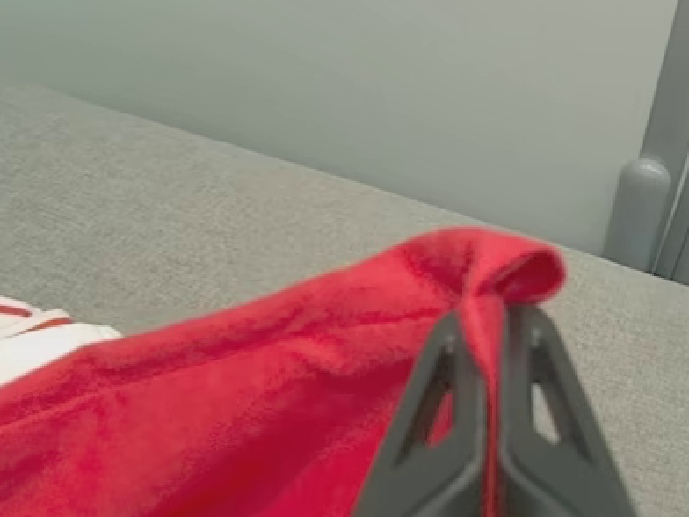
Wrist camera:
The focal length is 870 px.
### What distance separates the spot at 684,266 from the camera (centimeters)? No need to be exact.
70 cm

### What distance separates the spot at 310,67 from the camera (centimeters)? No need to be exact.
74 cm

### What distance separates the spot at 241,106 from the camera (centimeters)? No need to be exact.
81 cm

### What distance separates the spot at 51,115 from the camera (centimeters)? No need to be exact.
50 cm

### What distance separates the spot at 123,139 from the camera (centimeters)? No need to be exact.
48 cm

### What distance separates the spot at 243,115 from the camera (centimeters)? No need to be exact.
82 cm

